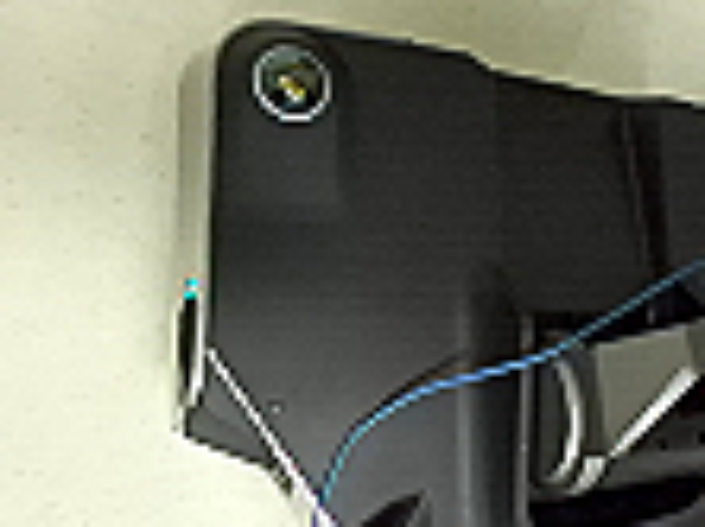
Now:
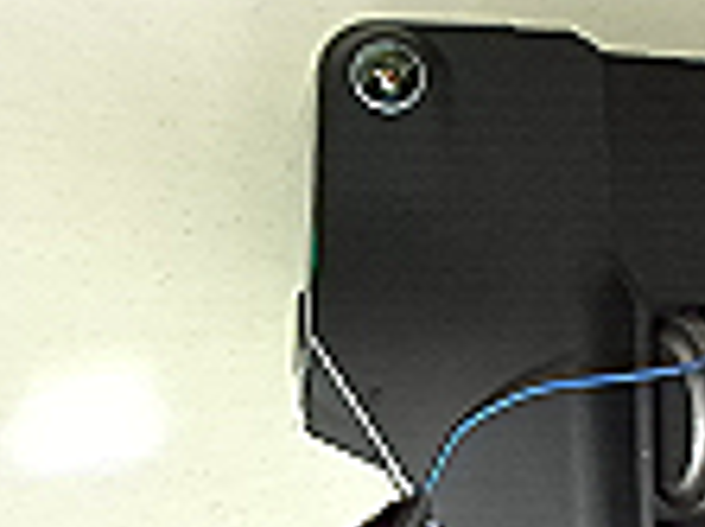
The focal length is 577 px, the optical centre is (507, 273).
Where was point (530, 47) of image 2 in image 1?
[430, 64]
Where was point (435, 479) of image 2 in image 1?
[333, 479]
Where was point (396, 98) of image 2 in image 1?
[301, 108]
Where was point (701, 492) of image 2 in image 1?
[569, 477]
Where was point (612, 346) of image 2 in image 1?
[498, 352]
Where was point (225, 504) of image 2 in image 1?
[63, 505]
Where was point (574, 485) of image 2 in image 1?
[460, 475]
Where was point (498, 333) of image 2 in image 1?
[395, 340]
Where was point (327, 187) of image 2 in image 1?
[224, 192]
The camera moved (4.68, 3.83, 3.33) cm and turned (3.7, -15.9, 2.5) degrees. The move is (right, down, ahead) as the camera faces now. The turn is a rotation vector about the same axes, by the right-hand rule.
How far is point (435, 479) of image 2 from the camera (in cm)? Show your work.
In image 1: (333, 479)
Lens distortion: small
Without the rotation = (333, 479) rotated by (-3.7, 15.9, -2.5) degrees = (506, 517)
Parallax in x = 506 - 435 = 71 px
Pixels from centre = 506 - 507 = -1 px
Depth = (focal length * move right - pixels from centre * move ahead) / parallax = (577 * 4.68 - (-1) * 3.33) / 71 = (2700.36 - (-3.33)) / 71 = 2703.69 / 71 = 38.1 cm
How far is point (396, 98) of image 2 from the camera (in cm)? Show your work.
In image 1: (301, 108)
Lens distortion: small
Without the rotation = (301, 108) rotated by (-3.7, 15.9, -2.5) degrees = (465, 161)
Parallax in x = 465 - 396 = 69 px
Pixels from centre = 465 - 507 = -42 px
Depth = (focal length * move right - pixels from centre * move ahead) / parallax = (577 * 4.68 - (-42) * 3.33) / 69 = (2700.36 - (-139.86)) / 69 = 2840.22 / 69 = 41.2 cm
